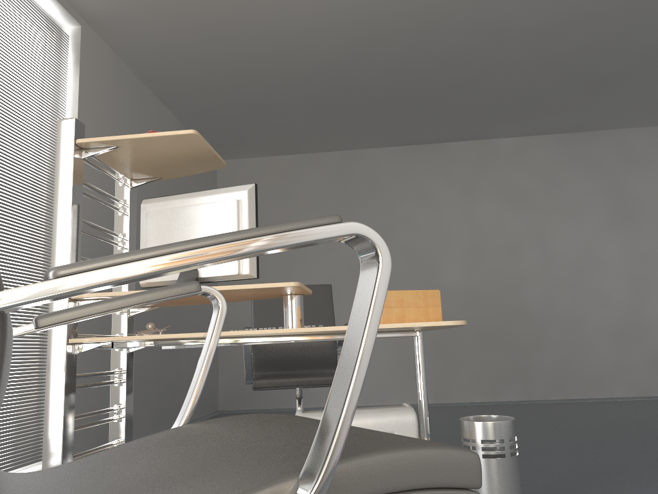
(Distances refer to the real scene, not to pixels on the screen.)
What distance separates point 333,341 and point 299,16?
2326mm

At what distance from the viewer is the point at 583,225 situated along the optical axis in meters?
6.37

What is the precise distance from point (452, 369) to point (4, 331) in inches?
242

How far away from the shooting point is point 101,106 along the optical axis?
415cm

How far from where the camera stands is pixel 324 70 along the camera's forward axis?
485 centimetres

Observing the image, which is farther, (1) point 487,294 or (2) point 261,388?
(1) point 487,294

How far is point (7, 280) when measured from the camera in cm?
312

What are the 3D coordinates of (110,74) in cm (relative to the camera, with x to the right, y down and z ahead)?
(-166, -131, 432)

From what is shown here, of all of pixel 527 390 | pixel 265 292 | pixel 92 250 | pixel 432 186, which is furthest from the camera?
pixel 432 186

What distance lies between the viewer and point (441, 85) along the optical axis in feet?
17.2

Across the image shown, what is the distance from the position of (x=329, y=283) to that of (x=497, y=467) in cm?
455

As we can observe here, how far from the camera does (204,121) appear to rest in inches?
229

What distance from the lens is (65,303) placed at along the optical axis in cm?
205

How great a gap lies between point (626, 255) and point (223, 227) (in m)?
5.49

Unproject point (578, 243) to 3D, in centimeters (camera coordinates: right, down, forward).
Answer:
(278, -4, 634)

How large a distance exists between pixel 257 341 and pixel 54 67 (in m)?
2.67

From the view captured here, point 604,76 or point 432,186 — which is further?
point 432,186

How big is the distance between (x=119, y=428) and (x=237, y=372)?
4151 millimetres

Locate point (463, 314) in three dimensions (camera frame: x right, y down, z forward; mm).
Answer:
(1499, 755, 6344)

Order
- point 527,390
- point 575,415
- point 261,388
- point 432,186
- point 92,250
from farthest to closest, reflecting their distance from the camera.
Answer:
point 432,186
point 527,390
point 575,415
point 92,250
point 261,388

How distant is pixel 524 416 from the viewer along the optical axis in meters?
5.05

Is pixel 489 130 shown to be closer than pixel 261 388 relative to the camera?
No

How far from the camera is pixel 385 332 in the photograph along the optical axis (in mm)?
2217
